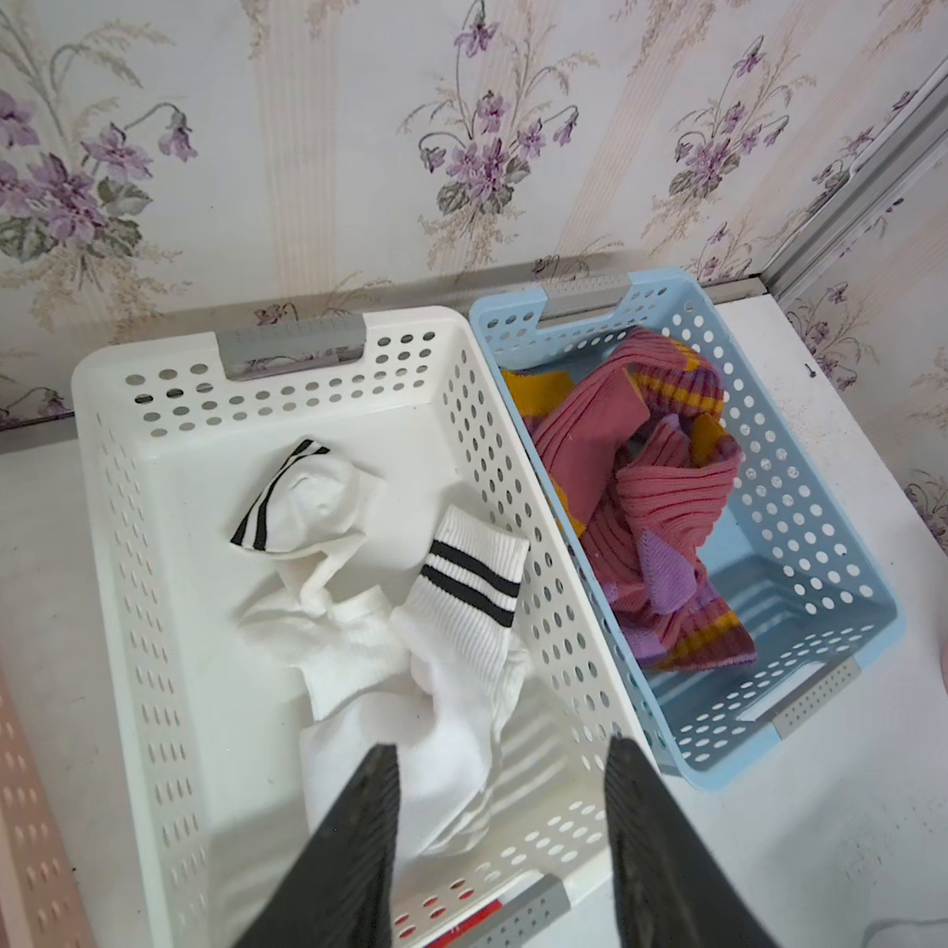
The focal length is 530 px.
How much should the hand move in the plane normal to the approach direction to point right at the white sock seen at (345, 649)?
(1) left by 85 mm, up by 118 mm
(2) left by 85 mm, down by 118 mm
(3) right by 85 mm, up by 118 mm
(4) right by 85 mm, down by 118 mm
(2) left by 85 mm, down by 118 mm
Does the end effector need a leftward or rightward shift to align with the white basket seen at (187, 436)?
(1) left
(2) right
(1) left
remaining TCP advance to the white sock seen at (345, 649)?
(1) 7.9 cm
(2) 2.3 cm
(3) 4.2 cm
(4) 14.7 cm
(4) 14.7 cm
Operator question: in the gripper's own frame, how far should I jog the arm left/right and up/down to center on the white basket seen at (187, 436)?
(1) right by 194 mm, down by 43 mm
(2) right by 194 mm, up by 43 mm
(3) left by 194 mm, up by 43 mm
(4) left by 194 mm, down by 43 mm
(4) left by 194 mm, down by 43 mm
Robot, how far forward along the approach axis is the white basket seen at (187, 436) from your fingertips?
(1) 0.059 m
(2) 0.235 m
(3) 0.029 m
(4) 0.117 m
(2) 0.235 m
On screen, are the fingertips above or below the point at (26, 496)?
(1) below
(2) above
(1) below
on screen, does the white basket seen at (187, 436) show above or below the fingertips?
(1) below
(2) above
(2) above
